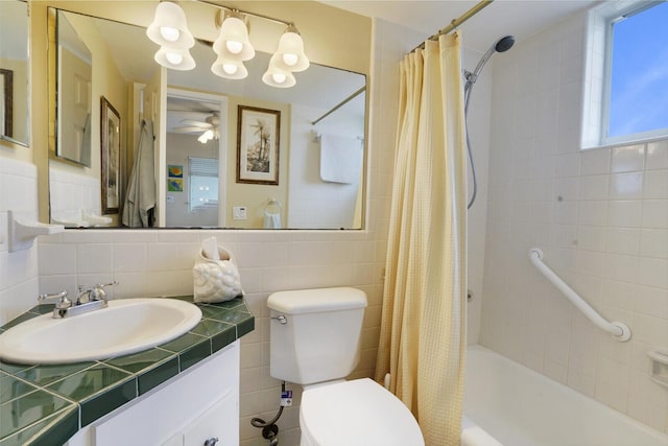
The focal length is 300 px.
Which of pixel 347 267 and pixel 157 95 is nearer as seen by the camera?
pixel 157 95

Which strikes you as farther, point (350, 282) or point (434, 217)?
point (350, 282)

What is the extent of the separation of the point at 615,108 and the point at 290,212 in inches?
65.4

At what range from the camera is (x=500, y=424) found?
5.25 feet

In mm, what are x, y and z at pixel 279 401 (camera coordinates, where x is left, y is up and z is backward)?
(264, -859, -1431)

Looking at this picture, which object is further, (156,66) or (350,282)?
(350,282)

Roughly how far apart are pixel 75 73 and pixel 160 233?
64cm

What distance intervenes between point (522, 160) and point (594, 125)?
13.5 inches

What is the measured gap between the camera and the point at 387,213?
5.28 feet

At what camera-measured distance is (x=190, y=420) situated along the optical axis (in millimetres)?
786

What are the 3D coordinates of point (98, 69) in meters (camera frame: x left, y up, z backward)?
(0.90, 0.58, -1.13)

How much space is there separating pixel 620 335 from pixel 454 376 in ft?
2.58

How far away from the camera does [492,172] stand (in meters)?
1.92

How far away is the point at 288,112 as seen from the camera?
1.44 m

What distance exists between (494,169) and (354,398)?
1.59m

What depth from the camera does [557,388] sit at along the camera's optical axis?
4.90 feet

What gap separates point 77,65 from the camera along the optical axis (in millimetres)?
1080

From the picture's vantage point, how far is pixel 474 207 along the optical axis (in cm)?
193

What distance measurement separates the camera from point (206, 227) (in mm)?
1290

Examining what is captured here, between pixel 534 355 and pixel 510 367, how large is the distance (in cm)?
15

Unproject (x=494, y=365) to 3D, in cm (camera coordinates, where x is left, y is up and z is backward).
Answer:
(-95, -84, -176)
